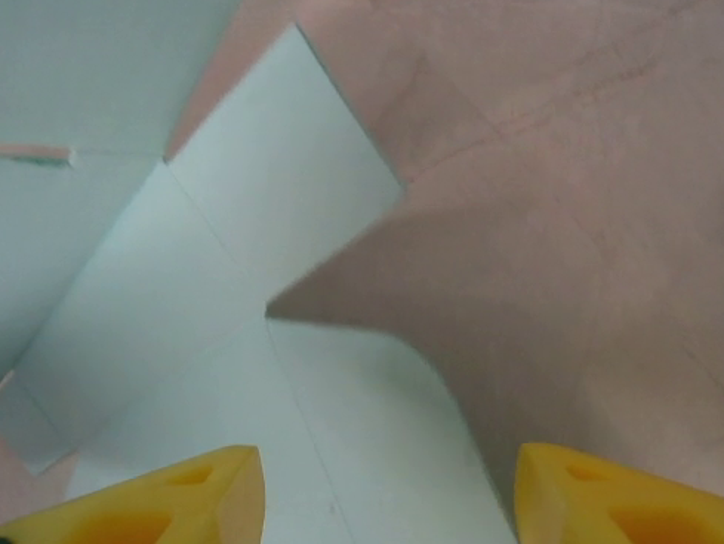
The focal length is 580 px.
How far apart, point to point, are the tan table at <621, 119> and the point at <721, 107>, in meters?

0.016 m.

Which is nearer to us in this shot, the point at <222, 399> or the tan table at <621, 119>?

The tan table at <621, 119>.

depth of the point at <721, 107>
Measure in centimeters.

9.5 cm.

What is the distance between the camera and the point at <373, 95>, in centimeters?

13.6 cm.

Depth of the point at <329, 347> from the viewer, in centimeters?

15.0 cm.

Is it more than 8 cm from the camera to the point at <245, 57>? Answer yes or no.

Yes.

